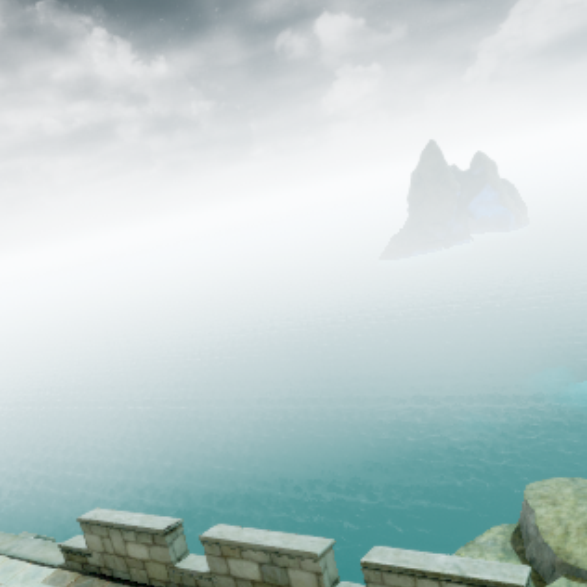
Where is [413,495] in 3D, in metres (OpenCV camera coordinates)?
(13.46, 23.77, 67.88)

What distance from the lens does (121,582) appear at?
1128 cm

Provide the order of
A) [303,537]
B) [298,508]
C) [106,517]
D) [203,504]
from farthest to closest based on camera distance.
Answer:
[203,504] → [298,508] → [106,517] → [303,537]

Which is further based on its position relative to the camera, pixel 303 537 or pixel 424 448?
pixel 424 448

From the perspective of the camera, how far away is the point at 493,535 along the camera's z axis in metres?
18.9

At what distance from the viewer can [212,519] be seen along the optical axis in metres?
64.2

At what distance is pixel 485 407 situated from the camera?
81906 mm

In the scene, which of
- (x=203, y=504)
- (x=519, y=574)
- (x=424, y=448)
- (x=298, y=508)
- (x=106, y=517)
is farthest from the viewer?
(x=424, y=448)

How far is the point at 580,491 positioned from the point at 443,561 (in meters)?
12.3

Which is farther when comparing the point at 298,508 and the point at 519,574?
the point at 298,508

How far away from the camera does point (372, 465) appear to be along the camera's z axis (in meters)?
74.5

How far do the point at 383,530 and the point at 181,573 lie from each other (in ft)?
190

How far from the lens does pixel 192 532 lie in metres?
61.5

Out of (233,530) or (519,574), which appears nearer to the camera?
(519,574)

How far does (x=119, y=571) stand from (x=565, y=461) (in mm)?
65646

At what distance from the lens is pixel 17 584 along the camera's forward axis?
11853 mm

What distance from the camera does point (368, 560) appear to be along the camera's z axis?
28.5 ft

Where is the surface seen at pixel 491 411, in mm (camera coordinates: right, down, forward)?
(25347, 16321, 80126)

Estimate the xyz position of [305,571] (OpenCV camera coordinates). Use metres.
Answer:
(0.18, 4.56, 9.18)

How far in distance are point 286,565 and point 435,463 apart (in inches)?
2647

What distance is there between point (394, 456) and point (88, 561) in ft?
227

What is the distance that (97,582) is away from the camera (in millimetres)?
11456

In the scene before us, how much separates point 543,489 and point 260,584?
41.5 ft
